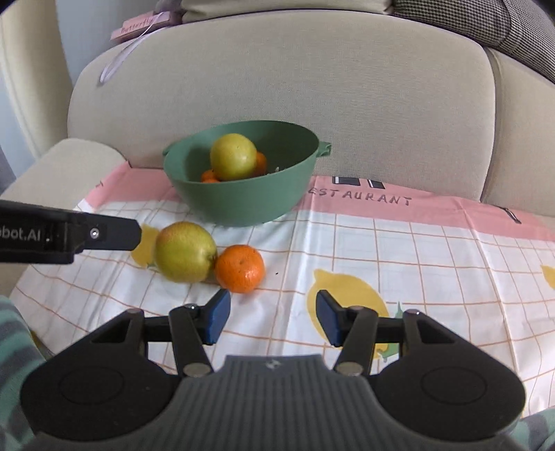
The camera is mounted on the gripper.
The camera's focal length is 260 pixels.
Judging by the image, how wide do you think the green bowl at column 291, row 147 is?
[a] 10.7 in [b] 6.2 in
b

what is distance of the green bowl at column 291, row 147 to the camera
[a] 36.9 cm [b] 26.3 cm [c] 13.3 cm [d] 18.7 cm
a

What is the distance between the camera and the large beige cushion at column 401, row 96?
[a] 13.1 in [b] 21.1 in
a

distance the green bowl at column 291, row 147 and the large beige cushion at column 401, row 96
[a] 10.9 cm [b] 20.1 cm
b

